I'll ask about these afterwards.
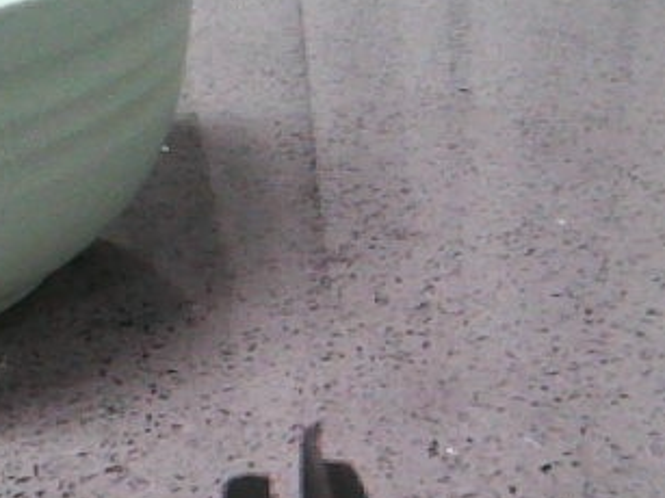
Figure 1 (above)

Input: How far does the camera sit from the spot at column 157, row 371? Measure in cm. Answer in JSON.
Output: {"value_cm": 26.5}
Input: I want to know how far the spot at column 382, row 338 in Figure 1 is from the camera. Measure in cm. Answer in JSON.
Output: {"value_cm": 27.2}
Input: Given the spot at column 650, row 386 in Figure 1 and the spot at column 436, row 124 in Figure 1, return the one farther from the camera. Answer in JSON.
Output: {"value": "spot at column 436, row 124 in Figure 1"}
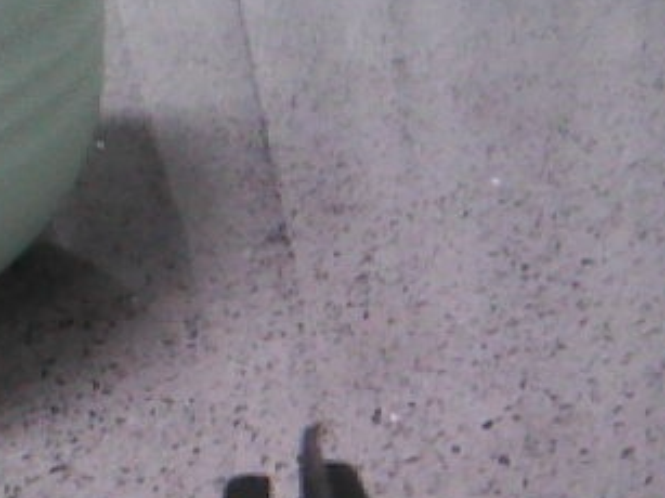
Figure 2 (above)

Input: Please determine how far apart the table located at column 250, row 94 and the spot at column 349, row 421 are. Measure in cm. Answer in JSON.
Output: {"value_cm": 20.3}
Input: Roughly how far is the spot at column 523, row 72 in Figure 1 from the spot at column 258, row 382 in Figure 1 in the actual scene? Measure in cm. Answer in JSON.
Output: {"value_cm": 22.1}
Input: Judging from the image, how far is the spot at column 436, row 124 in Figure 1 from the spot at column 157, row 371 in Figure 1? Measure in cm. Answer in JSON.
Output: {"value_cm": 16.8}
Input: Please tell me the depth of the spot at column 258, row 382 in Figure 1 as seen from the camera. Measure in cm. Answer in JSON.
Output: {"value_cm": 25.8}
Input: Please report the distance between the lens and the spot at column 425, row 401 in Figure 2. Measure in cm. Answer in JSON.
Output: {"value_cm": 23.5}
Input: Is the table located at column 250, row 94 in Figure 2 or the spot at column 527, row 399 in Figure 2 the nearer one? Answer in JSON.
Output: {"value": "spot at column 527, row 399 in Figure 2"}
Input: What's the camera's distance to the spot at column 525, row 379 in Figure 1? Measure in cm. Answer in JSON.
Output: {"value_cm": 25.2}
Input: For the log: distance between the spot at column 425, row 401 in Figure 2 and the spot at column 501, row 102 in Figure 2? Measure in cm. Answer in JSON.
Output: {"value_cm": 15.9}
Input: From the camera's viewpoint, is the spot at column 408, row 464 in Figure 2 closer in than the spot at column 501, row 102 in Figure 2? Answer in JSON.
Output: {"value": true}
